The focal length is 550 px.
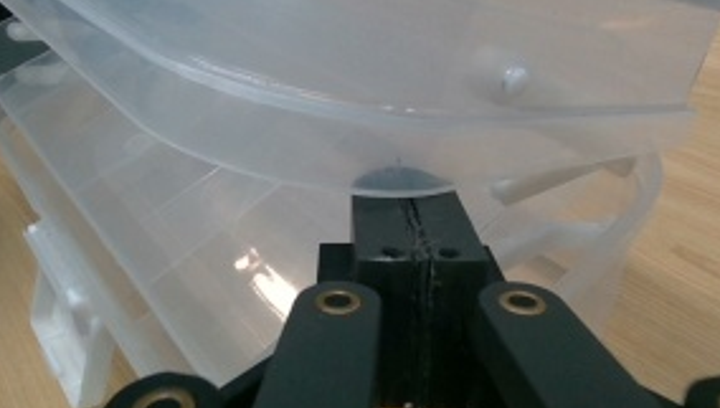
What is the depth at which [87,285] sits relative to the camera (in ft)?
0.708

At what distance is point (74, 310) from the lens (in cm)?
20.9

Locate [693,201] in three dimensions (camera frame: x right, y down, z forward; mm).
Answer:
(182, -2, 303)

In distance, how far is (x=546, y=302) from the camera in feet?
0.247

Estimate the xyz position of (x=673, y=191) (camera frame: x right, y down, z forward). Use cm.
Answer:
(17.5, -0.7, 31.0)

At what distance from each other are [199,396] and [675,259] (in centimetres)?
28.2

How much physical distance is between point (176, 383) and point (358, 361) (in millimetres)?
20

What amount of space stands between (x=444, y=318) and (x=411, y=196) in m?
0.032

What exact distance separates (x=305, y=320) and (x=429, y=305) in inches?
0.83

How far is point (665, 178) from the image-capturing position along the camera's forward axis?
1.042 feet

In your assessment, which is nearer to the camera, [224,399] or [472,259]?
[224,399]

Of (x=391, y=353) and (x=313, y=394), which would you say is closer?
(x=313, y=394)

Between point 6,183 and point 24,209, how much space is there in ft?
0.154

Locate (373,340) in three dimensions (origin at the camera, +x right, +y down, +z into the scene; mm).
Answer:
(2, 16, 67)

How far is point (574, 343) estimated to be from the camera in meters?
0.067

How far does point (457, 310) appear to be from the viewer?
0.084 m

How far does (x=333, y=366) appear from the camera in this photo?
63 millimetres

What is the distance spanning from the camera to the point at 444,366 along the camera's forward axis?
86mm

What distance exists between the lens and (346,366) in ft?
0.205

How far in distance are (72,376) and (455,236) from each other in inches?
8.15
